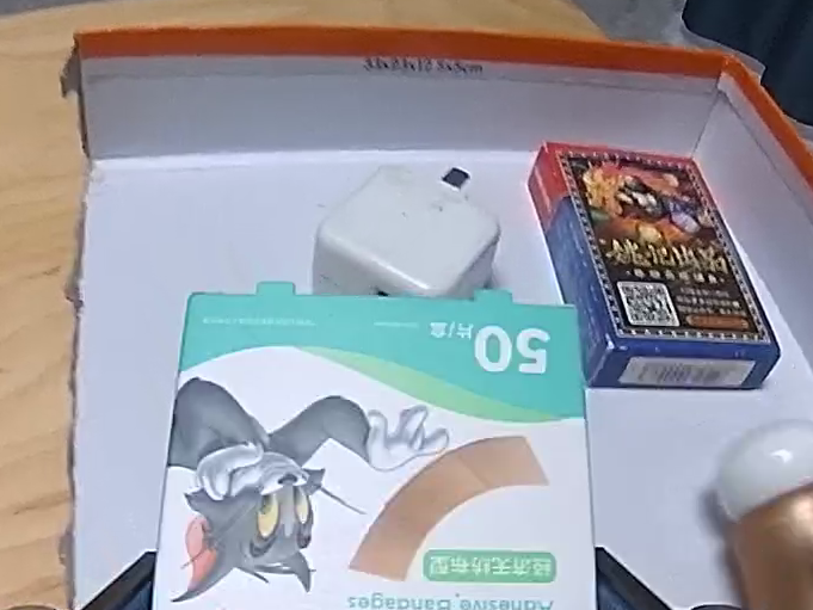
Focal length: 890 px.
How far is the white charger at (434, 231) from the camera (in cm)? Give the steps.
True size ≈ 4.9 cm
Opposite edges: (319, 228), (498, 234)
Apparent size = √((498 − 319)² + (234 − 228)²) = 179 px
Distance = focal length × true size / apparent size = 890 × 4.9 / 179 = 24.4 cm
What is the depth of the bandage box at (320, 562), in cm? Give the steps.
True size ≈ 6.7 cm
Opposite edges: (157, 562), (593, 563)
Apparent size = √((593 − 157)² + (563 − 562)²) = 436 px
Distance = focal length × true size / apparent size = 890 × 6.7 / 436 = 13.7 cm
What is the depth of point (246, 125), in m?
0.28
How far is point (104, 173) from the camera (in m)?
0.28
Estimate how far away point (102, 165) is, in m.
0.28
